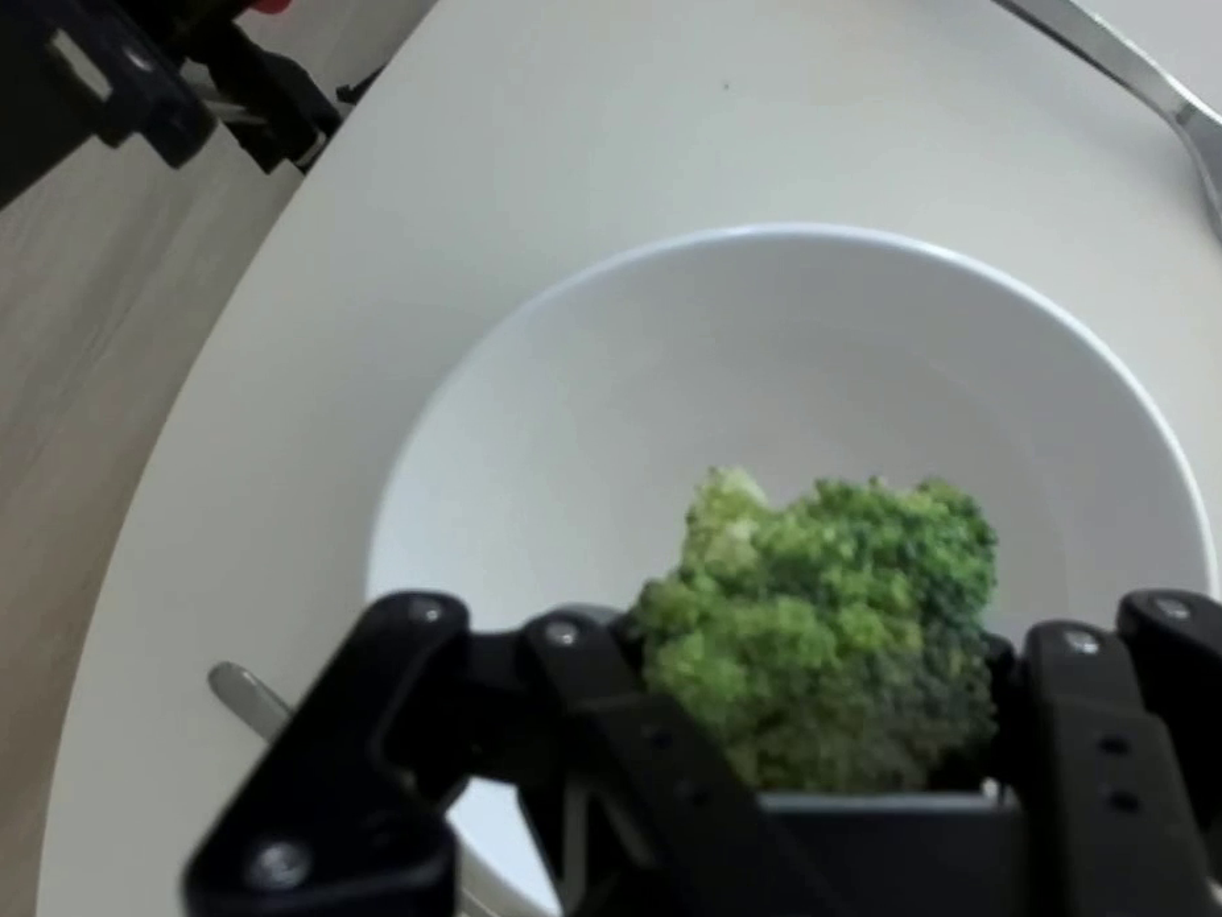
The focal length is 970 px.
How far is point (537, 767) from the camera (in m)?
0.12
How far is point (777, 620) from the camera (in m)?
0.12
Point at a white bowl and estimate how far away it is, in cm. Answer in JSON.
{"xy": [801, 351], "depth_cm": 23.5}
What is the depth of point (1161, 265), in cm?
23.6
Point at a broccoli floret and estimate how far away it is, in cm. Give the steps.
Pixel: (806, 628)
Edges: (633, 625), (981, 638)
Span in pixels = √((981 - 633)² + (638 - 625)²) = 348 px
Actual span ≈ 4.5 cm
Depth = focal length · actual span / span in pixels = 970 · 4.5 / 348 = 12.5 cm
